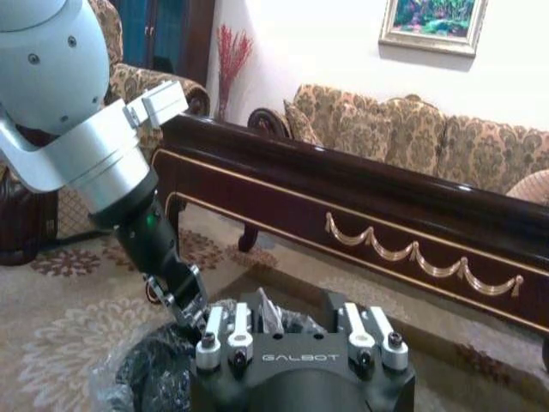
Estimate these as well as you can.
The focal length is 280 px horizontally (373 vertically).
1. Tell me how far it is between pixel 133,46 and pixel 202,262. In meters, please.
2.53 metres
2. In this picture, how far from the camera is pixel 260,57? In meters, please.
2.91 metres
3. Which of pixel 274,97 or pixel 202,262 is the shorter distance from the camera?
Pixel 202,262
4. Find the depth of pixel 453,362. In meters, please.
1.08 metres
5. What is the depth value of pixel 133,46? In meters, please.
2.98 metres
